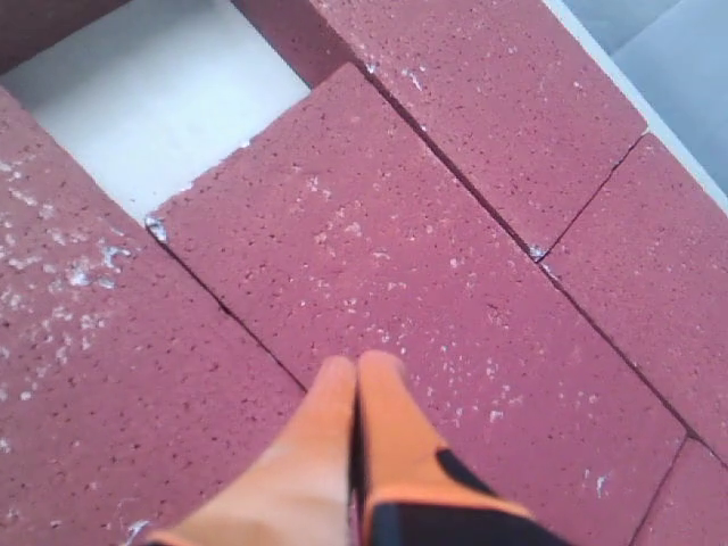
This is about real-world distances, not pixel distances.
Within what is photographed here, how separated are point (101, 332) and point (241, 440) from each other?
60 millimetres

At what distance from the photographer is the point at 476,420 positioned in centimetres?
22.8

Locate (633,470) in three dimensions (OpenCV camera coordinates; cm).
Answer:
(11.8, 9.7, 24.7)

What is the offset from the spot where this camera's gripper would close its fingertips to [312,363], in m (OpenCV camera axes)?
(-0.019, 0.011, 0.091)

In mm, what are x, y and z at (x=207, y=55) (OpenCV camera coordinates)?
(-78, -97, 282)

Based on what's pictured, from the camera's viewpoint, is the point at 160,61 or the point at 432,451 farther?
the point at 160,61

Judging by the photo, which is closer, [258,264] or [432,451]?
[432,451]

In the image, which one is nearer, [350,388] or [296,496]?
[296,496]

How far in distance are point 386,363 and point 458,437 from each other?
128 millimetres

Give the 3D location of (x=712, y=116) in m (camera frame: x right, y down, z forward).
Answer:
(0.236, -0.090, 0.382)

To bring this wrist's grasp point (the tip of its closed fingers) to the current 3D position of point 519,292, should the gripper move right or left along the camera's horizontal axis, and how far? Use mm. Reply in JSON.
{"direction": "right", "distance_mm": 70}

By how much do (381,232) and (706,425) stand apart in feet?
0.591

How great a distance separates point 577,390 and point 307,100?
17.2 cm

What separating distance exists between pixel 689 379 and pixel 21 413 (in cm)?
27.9

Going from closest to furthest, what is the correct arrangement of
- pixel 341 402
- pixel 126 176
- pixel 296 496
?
pixel 296 496 < pixel 341 402 < pixel 126 176

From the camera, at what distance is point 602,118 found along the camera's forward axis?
11.62 inches

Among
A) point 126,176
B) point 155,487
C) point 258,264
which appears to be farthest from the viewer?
point 126,176

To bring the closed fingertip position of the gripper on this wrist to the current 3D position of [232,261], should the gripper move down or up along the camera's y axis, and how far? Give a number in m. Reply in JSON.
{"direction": "up", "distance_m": 0.027}

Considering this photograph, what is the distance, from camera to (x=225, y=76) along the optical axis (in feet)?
0.927

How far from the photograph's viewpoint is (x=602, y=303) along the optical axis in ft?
0.871

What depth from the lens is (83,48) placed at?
0.262 meters

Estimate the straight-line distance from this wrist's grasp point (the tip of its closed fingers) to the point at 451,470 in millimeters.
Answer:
46

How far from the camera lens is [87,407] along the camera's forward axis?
0.597 ft

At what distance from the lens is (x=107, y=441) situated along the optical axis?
18.1 centimetres

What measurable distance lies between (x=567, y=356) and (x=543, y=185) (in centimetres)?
8.0

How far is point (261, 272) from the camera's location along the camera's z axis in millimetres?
212

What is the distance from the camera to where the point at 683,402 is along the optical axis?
265 mm
